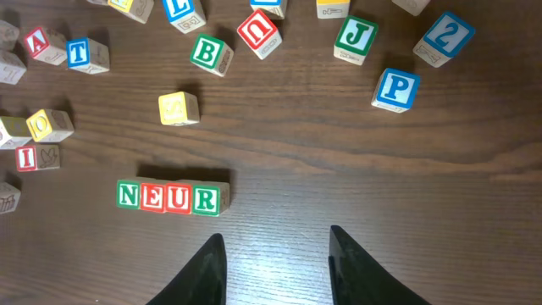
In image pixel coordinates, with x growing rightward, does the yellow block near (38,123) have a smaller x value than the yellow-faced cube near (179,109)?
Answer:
Yes
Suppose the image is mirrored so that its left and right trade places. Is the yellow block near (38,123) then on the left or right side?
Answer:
Right
